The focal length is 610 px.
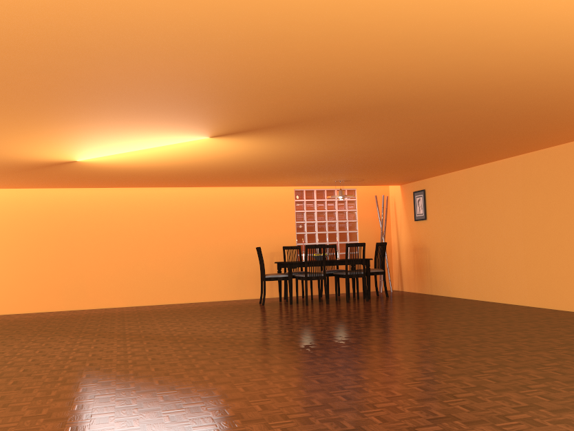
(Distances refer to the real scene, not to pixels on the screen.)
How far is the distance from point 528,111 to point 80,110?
3.22 m

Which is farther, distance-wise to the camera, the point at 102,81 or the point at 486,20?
the point at 102,81

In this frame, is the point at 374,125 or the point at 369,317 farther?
the point at 369,317

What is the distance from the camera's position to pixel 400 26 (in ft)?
8.90

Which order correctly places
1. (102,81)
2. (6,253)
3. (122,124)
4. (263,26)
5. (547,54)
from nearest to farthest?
1. (263,26)
2. (547,54)
3. (102,81)
4. (122,124)
5. (6,253)

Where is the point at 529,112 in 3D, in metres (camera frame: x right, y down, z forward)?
(1.85, -0.79, 4.61)

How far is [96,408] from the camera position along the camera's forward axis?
3.02 meters

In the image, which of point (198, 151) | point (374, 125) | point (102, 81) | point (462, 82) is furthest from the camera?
point (198, 151)

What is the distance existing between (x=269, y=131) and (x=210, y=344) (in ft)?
5.89

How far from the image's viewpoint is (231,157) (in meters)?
6.30

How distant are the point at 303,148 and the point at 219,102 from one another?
6.54ft

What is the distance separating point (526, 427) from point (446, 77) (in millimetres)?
2033

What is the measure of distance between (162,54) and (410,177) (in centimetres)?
628

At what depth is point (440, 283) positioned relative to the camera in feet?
28.5

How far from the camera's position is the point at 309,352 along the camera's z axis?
4384 mm

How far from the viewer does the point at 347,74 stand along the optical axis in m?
3.44

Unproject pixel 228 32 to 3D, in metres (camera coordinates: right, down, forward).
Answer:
(-0.26, -0.81, 2.73)

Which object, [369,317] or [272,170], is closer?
[369,317]

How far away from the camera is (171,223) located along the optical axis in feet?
30.5

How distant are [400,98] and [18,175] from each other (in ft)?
16.0

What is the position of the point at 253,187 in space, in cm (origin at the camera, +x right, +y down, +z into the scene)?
(-52, -44, 966)

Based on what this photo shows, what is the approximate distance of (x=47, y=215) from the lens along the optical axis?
29.0 ft

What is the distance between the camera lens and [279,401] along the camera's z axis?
298 cm
